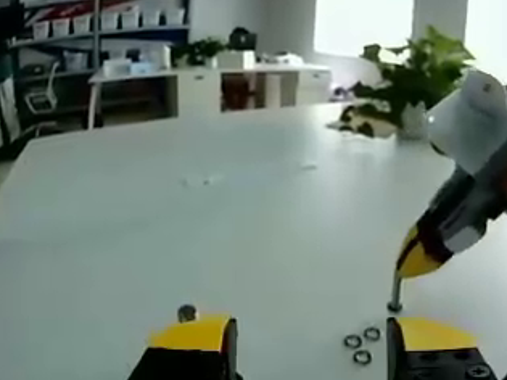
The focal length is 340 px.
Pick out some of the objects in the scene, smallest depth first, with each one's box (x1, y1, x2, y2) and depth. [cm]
- green potted plant: [338, 26, 473, 138], 94.8 cm
- white desk: [87, 64, 330, 129], 290.7 cm
- green potted plant: [171, 37, 225, 66], 328.2 cm
- white storage bin: [100, 10, 121, 31], 416.7 cm
- white storage bin: [142, 8, 161, 27], 455.3 cm

